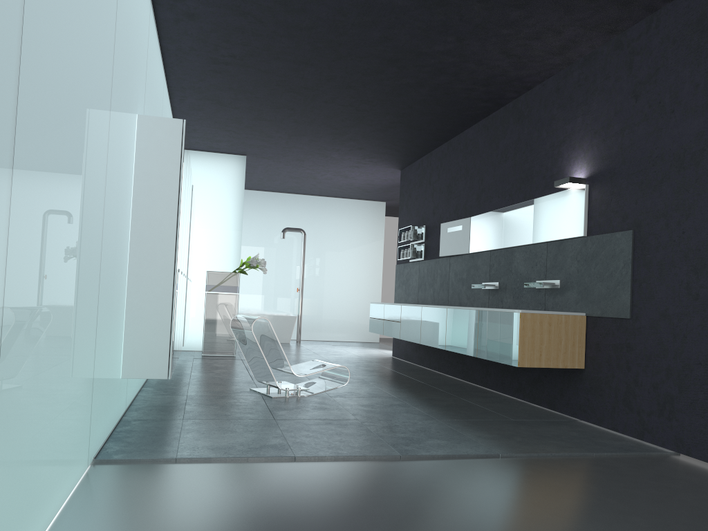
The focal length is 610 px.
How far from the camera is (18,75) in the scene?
202 centimetres

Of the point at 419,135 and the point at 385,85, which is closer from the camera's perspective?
the point at 385,85

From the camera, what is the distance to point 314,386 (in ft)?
23.6

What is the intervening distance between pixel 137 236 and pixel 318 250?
35.7 ft

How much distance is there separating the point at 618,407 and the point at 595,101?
3038 millimetres

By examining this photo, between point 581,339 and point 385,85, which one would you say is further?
point 385,85

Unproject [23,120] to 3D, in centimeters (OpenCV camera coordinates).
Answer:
(-113, -54, 211)

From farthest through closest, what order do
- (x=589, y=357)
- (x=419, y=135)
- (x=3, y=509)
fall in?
(x=419, y=135) > (x=589, y=357) > (x=3, y=509)

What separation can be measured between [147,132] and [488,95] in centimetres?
447

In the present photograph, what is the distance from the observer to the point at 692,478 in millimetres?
4242

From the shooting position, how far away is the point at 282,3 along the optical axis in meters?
5.63

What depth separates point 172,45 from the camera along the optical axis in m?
6.70

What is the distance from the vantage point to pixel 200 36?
645 cm

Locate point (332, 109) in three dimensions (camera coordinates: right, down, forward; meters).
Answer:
(-0.31, -2.40, 8.70)

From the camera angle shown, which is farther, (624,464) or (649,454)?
(649,454)

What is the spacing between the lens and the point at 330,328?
15998 mm

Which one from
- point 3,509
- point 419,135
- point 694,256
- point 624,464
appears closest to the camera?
point 3,509

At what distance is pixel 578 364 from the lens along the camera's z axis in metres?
6.13

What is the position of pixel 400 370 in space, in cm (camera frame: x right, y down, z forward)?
(75, 148, 988)

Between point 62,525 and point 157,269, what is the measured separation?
262 centimetres

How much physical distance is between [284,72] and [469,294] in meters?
3.99

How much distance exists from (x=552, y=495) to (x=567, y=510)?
269mm

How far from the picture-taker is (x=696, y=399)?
4751mm
